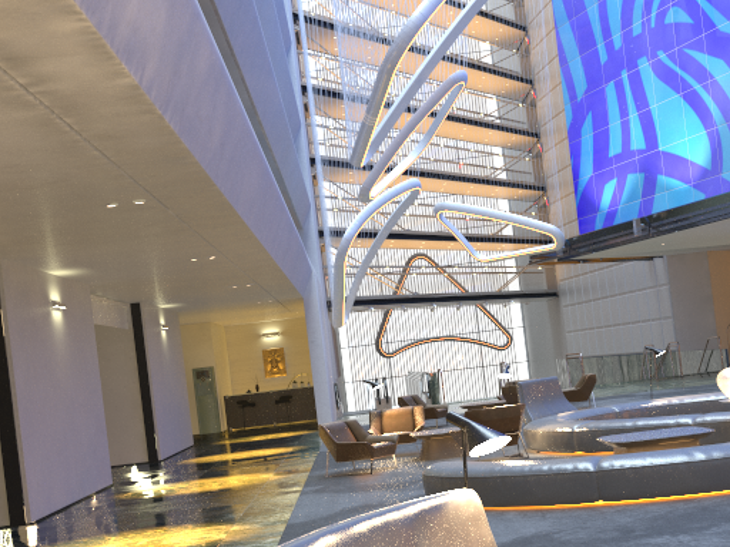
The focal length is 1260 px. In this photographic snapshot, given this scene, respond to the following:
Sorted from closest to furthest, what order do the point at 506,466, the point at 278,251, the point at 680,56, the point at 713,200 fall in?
the point at 506,466 → the point at 278,251 → the point at 713,200 → the point at 680,56

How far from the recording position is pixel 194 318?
36.4m

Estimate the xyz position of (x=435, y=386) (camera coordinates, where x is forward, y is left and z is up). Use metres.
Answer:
(40.27, -2.26, -3.63)

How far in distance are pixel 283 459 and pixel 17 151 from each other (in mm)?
13912

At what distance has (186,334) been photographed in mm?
39528

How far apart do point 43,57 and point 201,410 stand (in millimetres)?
32227

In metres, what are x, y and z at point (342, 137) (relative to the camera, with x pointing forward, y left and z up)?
(47.23, 0.82, 5.01)

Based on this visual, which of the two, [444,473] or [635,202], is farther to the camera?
[635,202]

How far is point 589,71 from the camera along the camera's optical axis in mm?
40886

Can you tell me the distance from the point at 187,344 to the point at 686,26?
17495mm

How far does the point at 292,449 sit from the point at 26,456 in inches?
387

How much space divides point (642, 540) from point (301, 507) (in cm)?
575

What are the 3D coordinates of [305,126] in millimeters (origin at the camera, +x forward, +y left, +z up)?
(45712, 2120, 5253)

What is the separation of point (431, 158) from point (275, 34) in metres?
24.5

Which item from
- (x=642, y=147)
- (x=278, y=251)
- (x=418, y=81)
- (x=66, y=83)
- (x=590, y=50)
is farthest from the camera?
(x=590, y=50)

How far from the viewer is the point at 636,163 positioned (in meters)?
38.6

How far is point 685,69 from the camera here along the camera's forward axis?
35.7 meters

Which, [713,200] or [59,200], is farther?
[713,200]

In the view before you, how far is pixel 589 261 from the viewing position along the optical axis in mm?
44463

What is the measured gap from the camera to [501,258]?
4061 centimetres

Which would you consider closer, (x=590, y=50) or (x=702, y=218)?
(x=702, y=218)

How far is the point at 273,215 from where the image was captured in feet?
61.3

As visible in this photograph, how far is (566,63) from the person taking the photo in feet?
139
